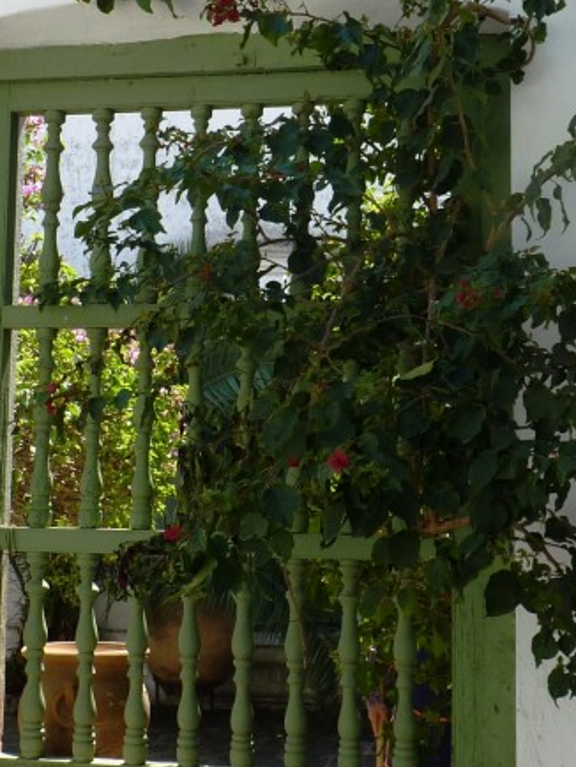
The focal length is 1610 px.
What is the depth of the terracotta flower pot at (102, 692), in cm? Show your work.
Edges: (100, 641), (100, 758)
Physical span ≈ 32.5 cm
Apparent span = 758 − 641 = 117 px
Depth = focal length × physical span / apparent span = 1610 × 32.5 / 117 = 447.2 cm
